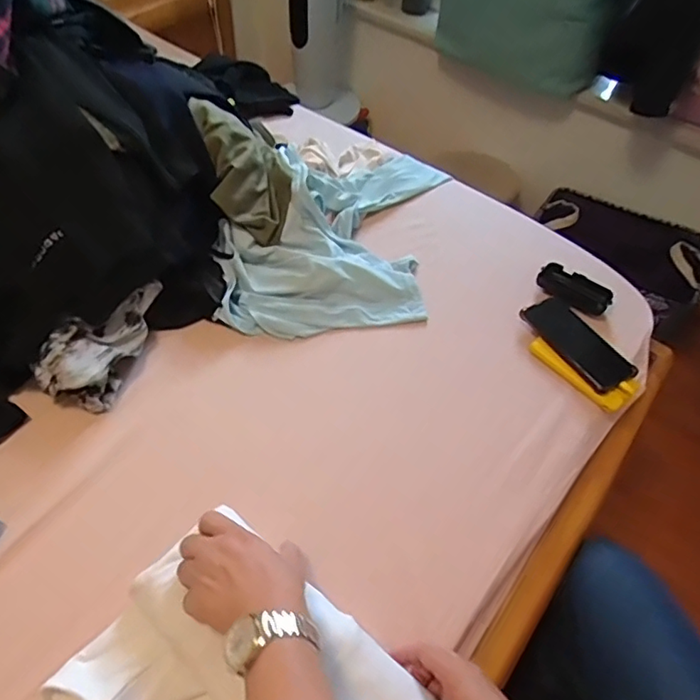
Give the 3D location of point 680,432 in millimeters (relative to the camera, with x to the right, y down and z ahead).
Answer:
(749, 189, 1241)

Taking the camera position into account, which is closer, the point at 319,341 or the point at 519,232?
the point at 319,341

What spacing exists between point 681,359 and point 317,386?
0.98m

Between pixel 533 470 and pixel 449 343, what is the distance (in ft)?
0.68

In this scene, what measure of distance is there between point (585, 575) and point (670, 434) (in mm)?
771

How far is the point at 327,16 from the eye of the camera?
149.3cm

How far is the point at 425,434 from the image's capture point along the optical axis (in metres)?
0.76

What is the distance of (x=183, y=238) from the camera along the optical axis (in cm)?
74.7

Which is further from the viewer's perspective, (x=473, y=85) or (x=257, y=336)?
(x=473, y=85)

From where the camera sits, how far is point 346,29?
1.58 metres

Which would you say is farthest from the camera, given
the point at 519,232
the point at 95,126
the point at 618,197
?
the point at 618,197

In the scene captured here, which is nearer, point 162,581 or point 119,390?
point 162,581

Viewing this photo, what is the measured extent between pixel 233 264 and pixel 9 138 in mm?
309

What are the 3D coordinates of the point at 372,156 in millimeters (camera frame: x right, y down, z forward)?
(41, -359, 1014)

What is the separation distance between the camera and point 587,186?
151.2cm

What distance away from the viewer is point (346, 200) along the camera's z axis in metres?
0.88

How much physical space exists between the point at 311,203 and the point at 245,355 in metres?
0.25

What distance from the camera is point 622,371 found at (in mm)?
726

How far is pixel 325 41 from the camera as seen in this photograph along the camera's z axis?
152.2 centimetres

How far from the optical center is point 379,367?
0.76m

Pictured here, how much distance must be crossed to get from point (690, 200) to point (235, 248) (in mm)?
1130

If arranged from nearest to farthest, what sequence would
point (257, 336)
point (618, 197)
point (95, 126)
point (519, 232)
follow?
point (95, 126) → point (257, 336) → point (519, 232) → point (618, 197)

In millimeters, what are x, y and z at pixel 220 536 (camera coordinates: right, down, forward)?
(-122, 176, 506)
